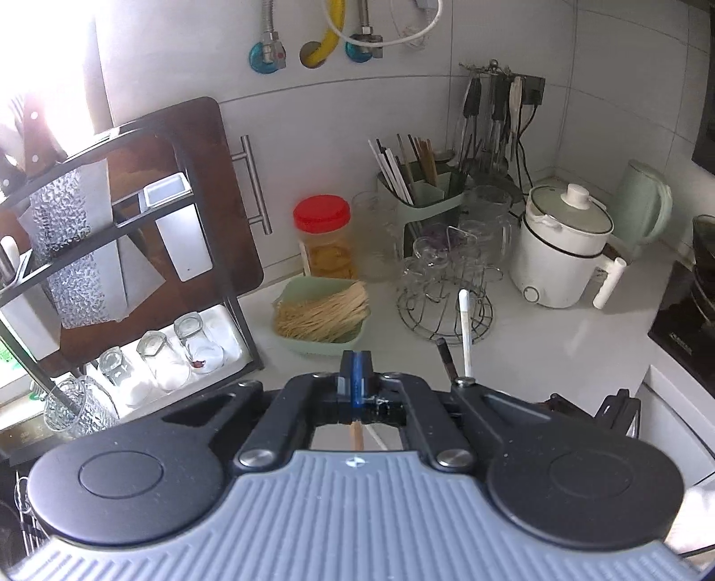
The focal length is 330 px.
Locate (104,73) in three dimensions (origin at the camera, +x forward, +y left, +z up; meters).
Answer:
(0.272, 0.323, 0.266)

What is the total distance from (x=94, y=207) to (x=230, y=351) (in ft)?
1.044

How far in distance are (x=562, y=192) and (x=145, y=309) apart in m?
0.713

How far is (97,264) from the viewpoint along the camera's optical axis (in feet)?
0.893

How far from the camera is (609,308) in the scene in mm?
552

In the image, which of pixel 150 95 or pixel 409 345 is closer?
pixel 150 95

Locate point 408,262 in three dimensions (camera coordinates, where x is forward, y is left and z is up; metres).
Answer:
(0.528, -0.081, 0.031)

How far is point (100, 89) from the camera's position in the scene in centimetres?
28.2

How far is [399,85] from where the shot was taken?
1.738 feet

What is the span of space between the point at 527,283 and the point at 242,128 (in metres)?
0.547

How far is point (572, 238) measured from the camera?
45.7 cm

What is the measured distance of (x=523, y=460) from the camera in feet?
0.178

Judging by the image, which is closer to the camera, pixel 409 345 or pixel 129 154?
pixel 129 154

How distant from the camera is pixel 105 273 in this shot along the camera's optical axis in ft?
0.933

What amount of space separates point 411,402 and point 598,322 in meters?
0.632

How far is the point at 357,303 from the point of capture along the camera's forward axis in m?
0.474

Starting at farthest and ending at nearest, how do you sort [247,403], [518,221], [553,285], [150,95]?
[518,221] > [553,285] > [150,95] > [247,403]
